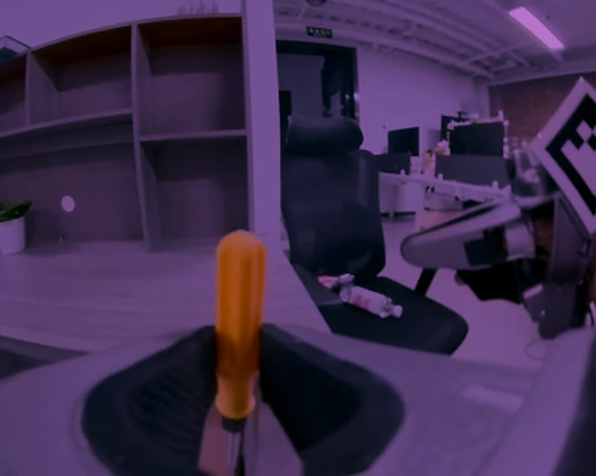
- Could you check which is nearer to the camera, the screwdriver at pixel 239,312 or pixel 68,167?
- the screwdriver at pixel 239,312
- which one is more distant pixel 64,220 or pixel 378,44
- pixel 378,44
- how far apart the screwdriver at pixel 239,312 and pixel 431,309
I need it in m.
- 0.86 meters
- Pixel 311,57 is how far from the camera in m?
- 3.03 meters
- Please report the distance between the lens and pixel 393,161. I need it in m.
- 2.76 meters
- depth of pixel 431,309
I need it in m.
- 0.78 meters
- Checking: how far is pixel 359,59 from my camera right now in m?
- 2.81 meters
